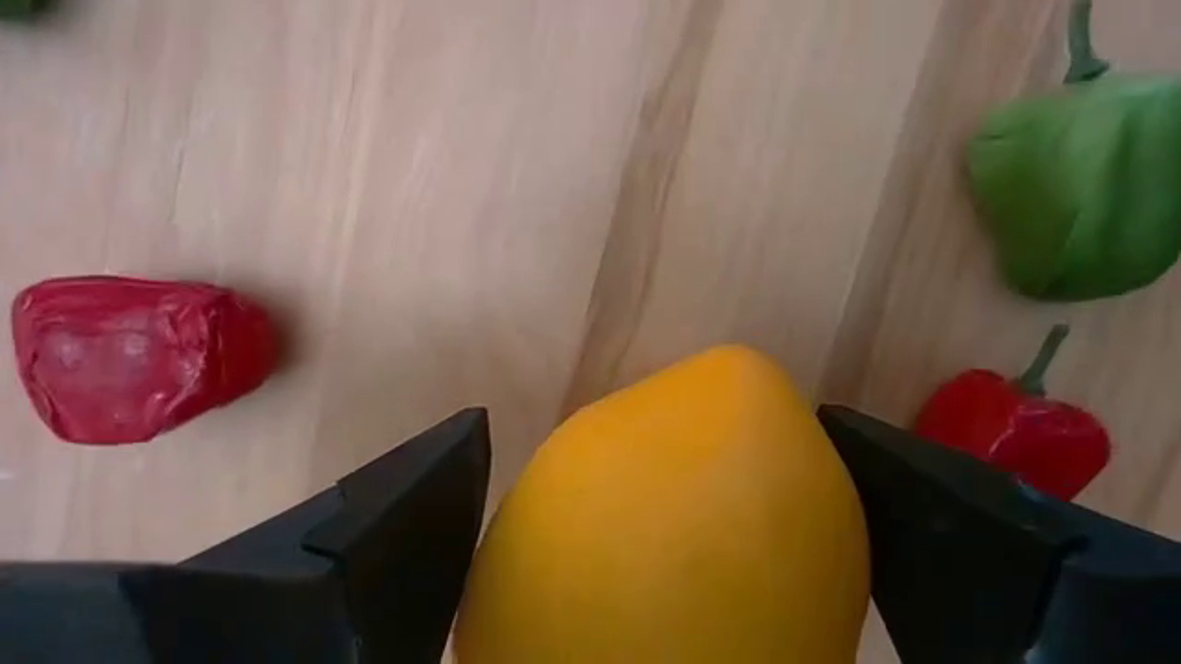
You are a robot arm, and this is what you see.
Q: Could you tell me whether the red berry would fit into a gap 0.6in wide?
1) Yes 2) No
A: 2) No
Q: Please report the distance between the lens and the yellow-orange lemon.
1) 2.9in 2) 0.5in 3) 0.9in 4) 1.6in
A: 1) 2.9in
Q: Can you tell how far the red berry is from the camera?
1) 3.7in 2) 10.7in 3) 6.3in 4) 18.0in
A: 1) 3.7in
